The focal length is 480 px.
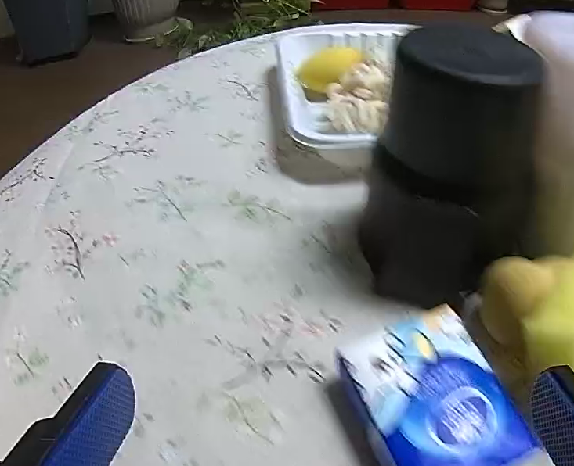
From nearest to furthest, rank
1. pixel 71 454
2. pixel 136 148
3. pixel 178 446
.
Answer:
pixel 71 454
pixel 178 446
pixel 136 148

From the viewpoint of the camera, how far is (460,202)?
19.4 centimetres

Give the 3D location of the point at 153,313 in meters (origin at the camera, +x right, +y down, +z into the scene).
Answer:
(-0.067, 0.040, 0.232)

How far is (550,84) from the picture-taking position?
182 millimetres

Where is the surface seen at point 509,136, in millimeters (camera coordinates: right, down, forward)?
(89, -39, 177)

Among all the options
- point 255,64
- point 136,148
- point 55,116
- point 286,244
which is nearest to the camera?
point 286,244

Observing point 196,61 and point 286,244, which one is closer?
point 286,244

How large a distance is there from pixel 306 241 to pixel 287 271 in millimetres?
24

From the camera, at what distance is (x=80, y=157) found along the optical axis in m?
0.339

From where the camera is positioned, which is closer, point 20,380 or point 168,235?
point 20,380

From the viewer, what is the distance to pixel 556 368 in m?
0.098

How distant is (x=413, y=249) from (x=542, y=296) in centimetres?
6.2

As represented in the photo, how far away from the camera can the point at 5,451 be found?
0.174 metres

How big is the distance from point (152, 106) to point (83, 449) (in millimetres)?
346

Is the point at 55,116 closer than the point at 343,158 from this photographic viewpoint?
No

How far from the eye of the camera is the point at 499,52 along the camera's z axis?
0.180 meters

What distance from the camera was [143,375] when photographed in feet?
0.675

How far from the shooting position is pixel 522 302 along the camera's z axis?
0.188 meters

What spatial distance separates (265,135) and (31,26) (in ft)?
5.866

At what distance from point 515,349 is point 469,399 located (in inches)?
2.05

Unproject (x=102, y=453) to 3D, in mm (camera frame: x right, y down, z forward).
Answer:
(-42, 49, 95)

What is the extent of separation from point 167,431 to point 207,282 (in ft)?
0.271

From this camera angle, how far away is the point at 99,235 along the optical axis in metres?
0.274
